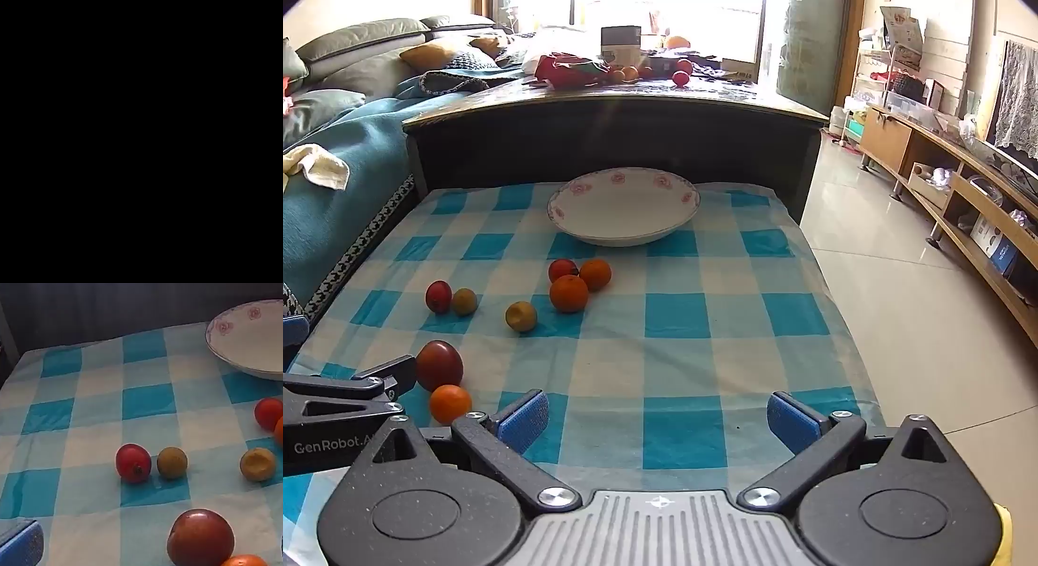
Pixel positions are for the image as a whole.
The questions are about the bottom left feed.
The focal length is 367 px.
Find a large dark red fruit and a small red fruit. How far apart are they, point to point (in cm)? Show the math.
Large dark red fruit: at (200, 540), depth ~ 20.9 cm
Small red fruit: at (133, 462), depth ~ 28.2 cm
Offset across the image ~ 6.0 cm
Depth offset = 28.2 - 20.9 = 7.3 cm
Straight-line distance = sqrt(offset across the image**2 + depth offset**2) = sqrt(6.0**2 + 7.3**2) = 9.4 cm
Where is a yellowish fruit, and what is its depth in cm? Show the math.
Location: (257, 464)
Edges: (239, 465), (276, 465)
Span in pixels = 276 - 239 = 37 px
Real span ~ 2.9 cm
Depth = focal length * real span / span in pixels = 367 * 2.9 / 37 = 28.8 cm
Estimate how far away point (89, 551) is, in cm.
24.7
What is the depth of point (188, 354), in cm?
43.3
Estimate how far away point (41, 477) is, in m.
0.31
